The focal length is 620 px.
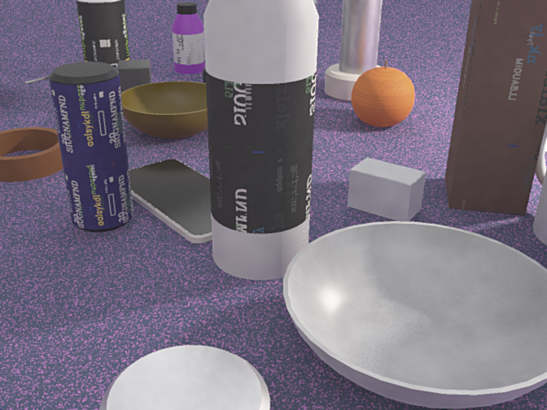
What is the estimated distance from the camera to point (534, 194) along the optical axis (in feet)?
1.97

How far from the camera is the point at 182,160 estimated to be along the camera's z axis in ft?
2.17

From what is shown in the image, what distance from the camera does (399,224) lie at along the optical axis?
454mm

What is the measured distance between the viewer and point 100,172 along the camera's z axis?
0.50 m

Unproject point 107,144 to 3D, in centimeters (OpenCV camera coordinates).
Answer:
(-13.2, -4.8, 48.9)

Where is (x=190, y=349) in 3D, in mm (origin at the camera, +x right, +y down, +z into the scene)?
(-46, 80, 341)

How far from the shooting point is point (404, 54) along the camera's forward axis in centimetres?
108.7

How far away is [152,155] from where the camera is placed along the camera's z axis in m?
0.67

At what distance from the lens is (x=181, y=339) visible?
402 mm

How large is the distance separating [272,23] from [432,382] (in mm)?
235

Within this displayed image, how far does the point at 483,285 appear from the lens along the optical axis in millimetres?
430

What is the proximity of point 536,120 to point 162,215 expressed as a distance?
32.5cm

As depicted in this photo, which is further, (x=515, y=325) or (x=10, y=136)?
(x=10, y=136)

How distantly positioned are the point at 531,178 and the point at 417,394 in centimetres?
30.3

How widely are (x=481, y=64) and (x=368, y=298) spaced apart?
0.718ft

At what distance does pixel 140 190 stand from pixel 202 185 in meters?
0.06

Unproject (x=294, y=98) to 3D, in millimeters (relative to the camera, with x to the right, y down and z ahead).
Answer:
(13, -70, 406)

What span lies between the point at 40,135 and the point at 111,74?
239mm

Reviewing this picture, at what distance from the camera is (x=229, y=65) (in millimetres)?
395
